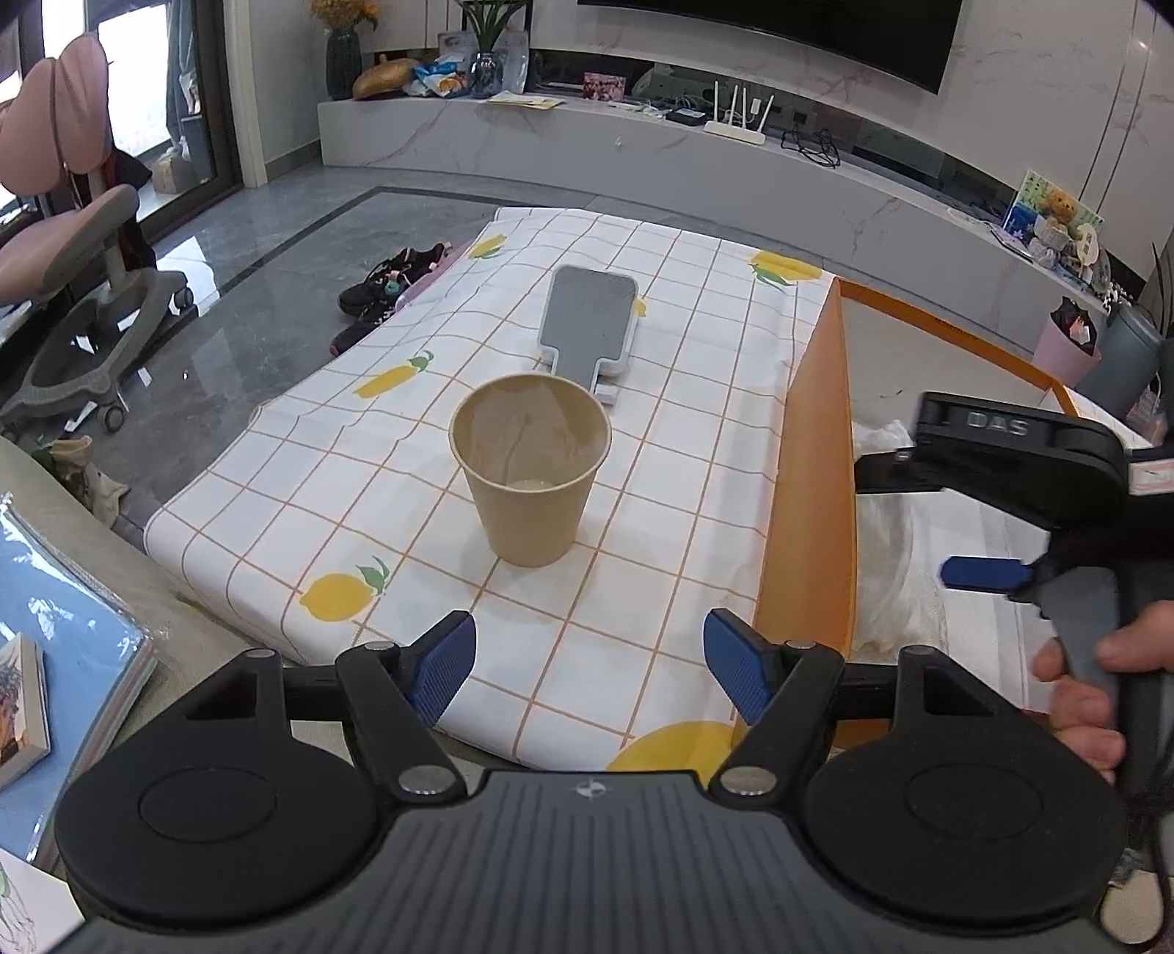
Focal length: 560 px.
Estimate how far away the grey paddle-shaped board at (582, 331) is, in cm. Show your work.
Actual span ≈ 7.0 cm
Endpoints: (541, 322), (633, 342)
Apparent span = √((633 - 541)² + (342 - 322)²) = 94 px
Distance = focal length · actual span / apparent span = 560 · 7.0 / 94 = 41.7 cm
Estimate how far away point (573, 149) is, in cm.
156.9
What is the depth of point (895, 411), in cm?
40.2
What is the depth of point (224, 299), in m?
1.193
